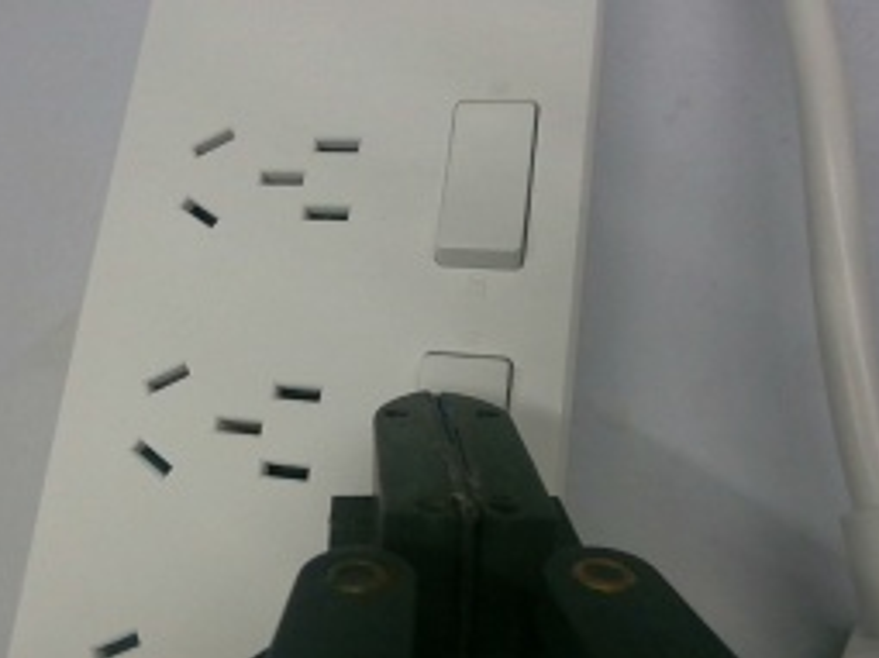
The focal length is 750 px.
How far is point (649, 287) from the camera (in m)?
0.135
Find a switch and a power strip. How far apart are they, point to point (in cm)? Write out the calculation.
Switch: at (491, 142), depth ≈ 12.1 cm
Power strip: at (342, 232), depth ≈ 12.4 cm
Difference in the image plane ≈ 2.8 cm
Depth difference = 12.4 − 12.1 = 0.3 cm
Total distance = √(difference in the image plane² + depth difference²) = √(2.8² + 0.3²) = 2.8 cm
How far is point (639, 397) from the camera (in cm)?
13.2
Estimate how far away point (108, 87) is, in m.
0.173
